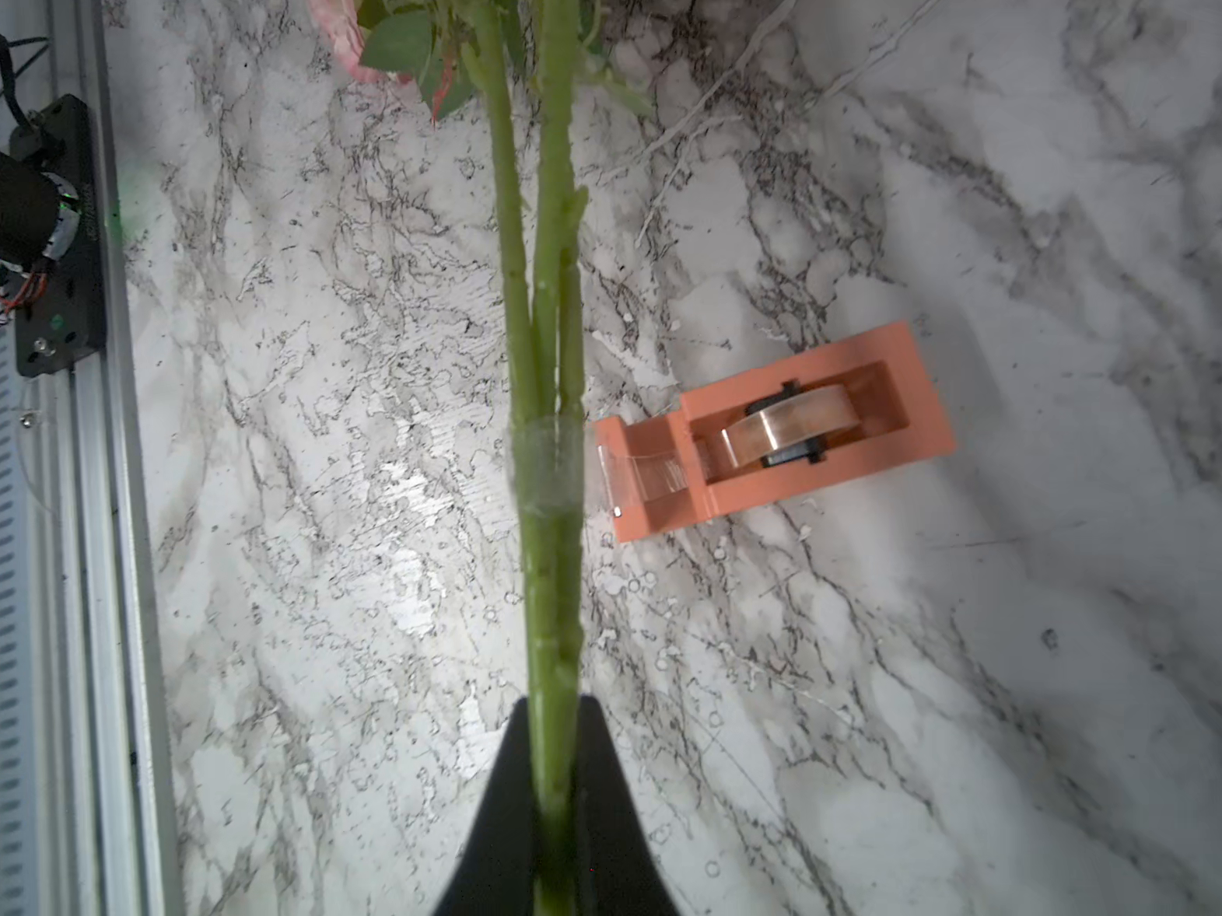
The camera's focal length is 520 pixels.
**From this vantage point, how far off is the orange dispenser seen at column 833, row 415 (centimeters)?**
17.5 cm.

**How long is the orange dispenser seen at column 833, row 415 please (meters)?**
It's 0.113 m long.

